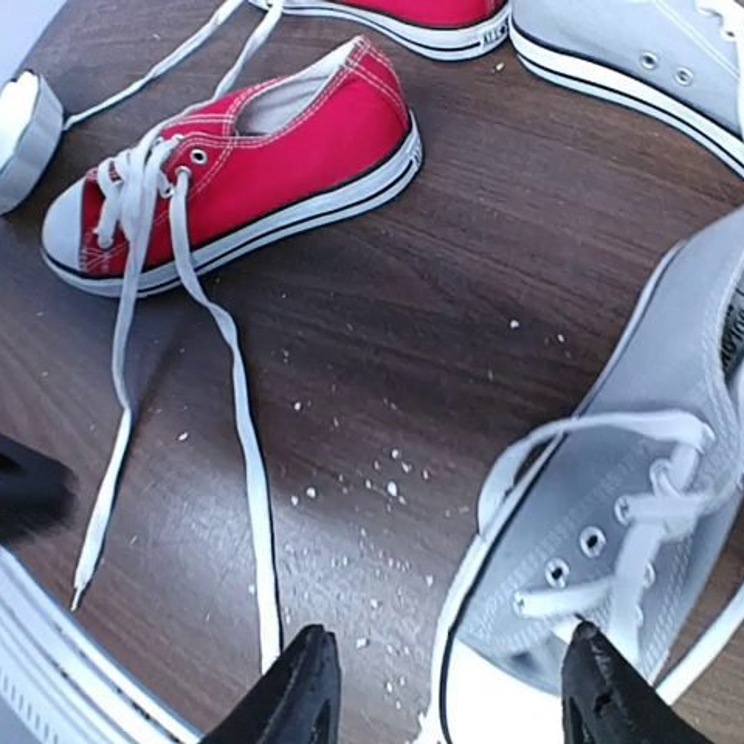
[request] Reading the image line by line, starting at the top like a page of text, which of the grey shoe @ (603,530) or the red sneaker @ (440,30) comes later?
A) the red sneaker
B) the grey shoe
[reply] B) the grey shoe
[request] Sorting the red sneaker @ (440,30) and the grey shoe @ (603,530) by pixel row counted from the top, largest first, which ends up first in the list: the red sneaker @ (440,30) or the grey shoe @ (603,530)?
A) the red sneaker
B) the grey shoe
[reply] B) the grey shoe
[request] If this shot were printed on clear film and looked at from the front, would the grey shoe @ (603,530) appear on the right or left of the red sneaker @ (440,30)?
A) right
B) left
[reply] A) right
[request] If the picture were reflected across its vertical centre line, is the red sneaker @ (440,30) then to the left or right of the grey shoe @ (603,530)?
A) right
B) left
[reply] A) right
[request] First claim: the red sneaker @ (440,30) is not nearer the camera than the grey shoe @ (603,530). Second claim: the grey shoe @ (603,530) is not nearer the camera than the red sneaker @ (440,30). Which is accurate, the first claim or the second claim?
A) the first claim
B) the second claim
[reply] A) the first claim
